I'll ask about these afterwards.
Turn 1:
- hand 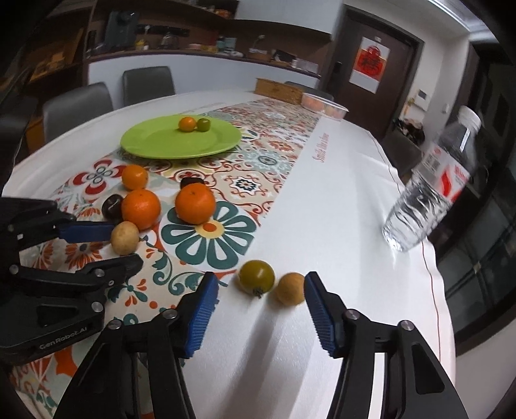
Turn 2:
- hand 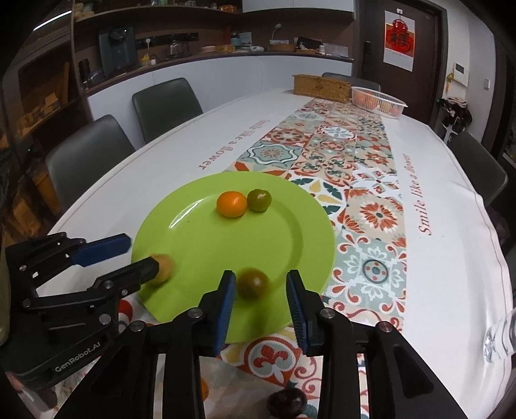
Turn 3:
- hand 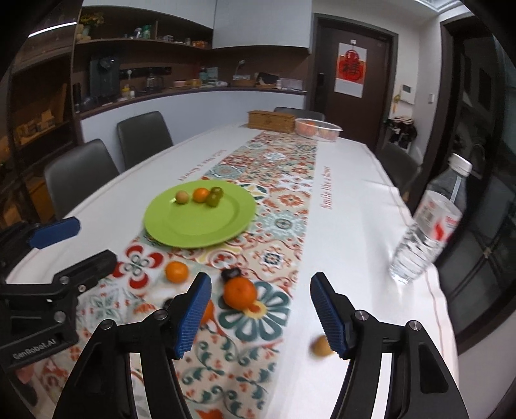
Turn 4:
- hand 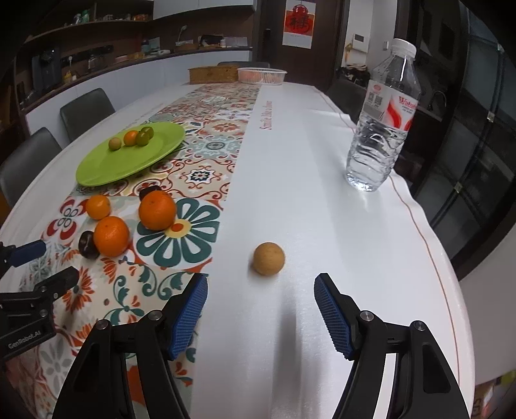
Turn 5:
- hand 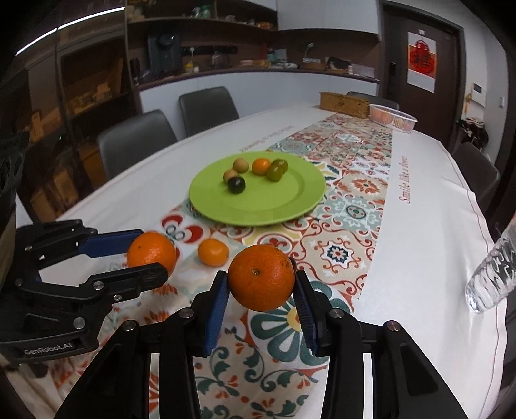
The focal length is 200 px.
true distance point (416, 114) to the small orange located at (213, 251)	245.0 cm
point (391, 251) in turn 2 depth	19.6 cm
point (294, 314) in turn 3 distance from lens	22.9 cm
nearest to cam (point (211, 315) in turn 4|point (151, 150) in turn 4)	Point (211, 315) in turn 4
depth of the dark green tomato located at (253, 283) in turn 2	15.2 cm
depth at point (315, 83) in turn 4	188.8 cm
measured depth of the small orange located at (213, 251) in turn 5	20.1 cm
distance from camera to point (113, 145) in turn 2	58.8 cm
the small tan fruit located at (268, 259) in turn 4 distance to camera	15.0 cm
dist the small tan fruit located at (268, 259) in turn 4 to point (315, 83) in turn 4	250.5 cm
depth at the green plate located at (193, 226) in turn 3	34.3 cm
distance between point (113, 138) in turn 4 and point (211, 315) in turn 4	38.1 cm
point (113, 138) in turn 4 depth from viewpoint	28.7 cm
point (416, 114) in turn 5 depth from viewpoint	143.2 cm
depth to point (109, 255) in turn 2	13.0 cm
